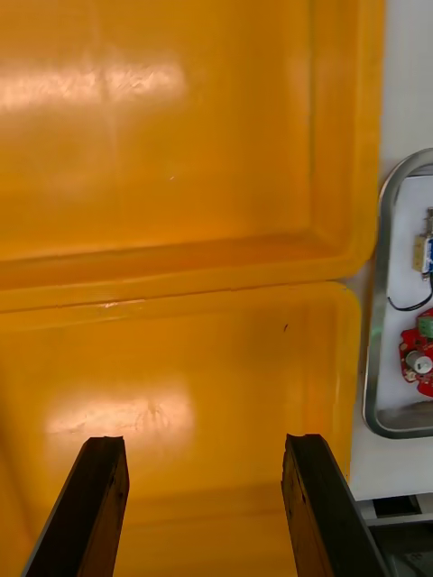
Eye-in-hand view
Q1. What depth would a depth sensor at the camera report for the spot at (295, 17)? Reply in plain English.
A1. It's roughly 248mm from the lens.

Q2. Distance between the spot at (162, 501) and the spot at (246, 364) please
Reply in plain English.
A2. Somewhere around 184mm.

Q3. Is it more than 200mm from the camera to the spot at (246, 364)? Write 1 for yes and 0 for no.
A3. 1

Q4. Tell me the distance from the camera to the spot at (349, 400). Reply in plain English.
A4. Its depth is about 271mm.

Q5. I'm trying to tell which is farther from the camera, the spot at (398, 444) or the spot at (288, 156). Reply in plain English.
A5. The spot at (398, 444) is deeper.

